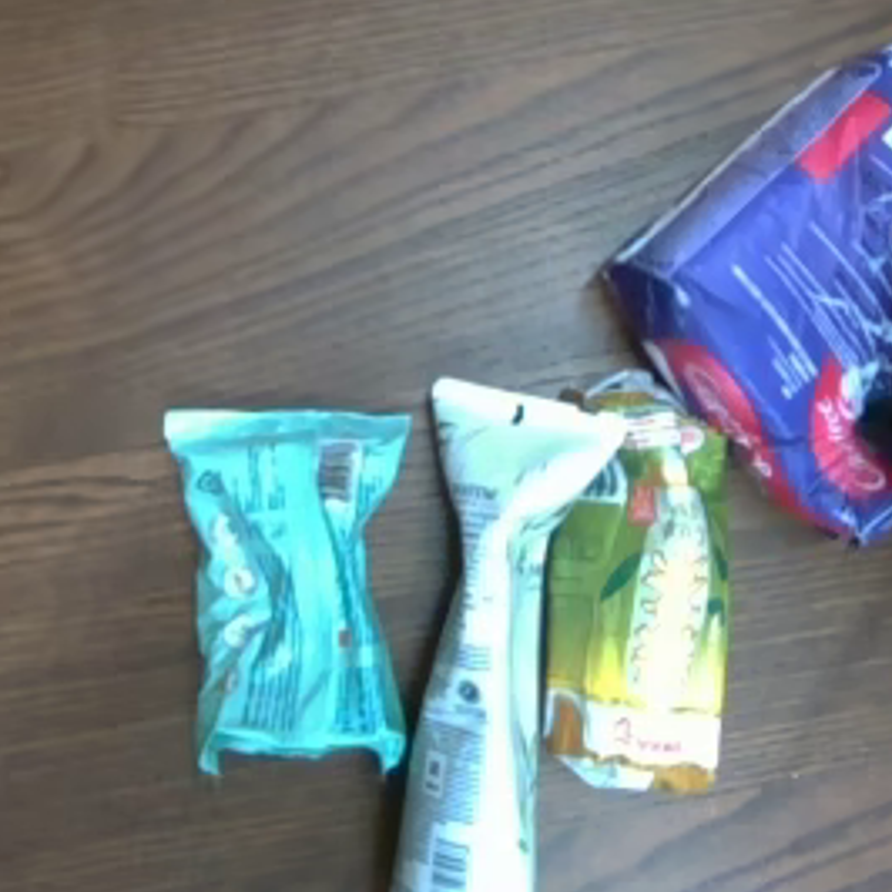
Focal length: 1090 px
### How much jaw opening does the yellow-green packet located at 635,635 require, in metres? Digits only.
0.06

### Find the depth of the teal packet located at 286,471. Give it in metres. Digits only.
0.38

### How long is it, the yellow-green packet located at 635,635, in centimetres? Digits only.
14

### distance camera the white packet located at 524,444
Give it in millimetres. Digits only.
365

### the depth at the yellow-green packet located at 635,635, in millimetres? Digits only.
358

